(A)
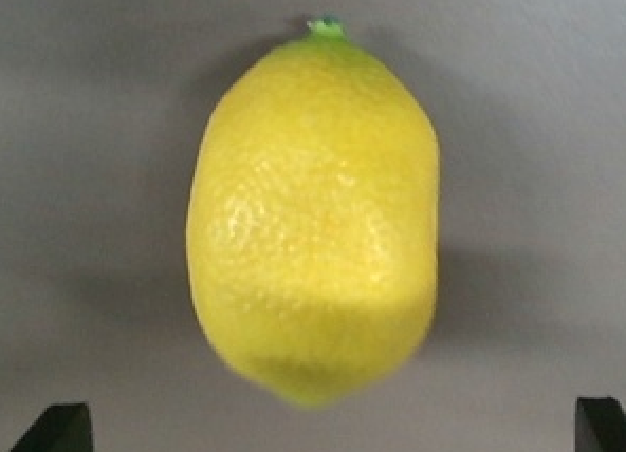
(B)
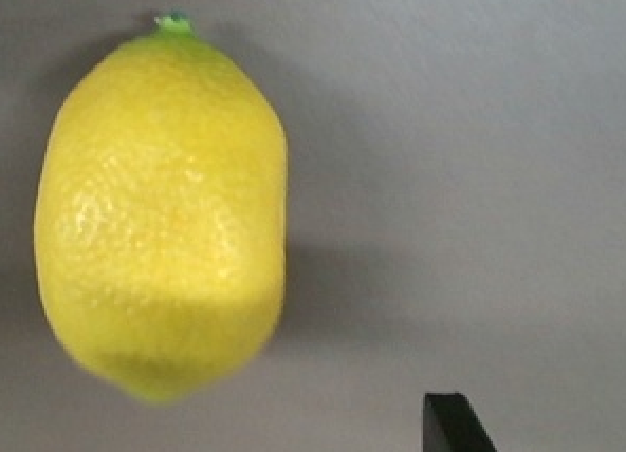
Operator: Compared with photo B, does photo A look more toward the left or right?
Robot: left
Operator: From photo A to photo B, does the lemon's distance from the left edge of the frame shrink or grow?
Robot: shrink
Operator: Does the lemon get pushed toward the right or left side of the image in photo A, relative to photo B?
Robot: right
